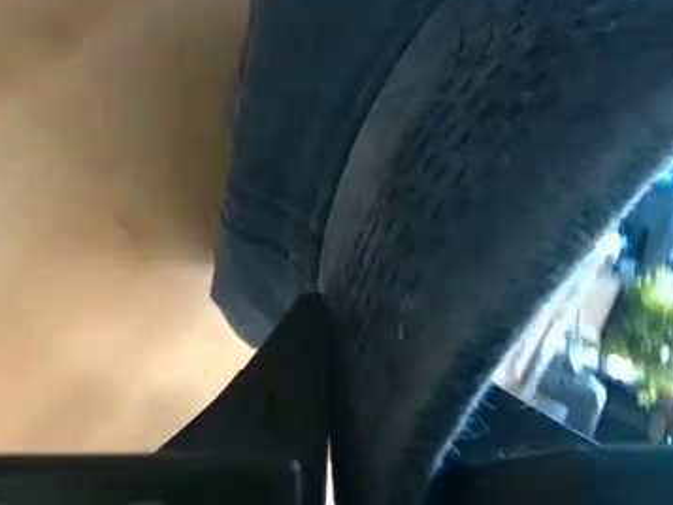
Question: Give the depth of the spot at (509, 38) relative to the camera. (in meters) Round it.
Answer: 0.08m

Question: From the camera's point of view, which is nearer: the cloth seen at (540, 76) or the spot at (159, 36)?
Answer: the cloth seen at (540, 76)

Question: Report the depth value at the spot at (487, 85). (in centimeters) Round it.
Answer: 8cm

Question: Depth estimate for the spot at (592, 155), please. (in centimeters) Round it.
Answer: 7cm

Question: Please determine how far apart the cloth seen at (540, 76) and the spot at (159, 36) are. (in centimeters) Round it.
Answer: 17cm

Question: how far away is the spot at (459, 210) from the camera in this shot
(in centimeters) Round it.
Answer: 8cm

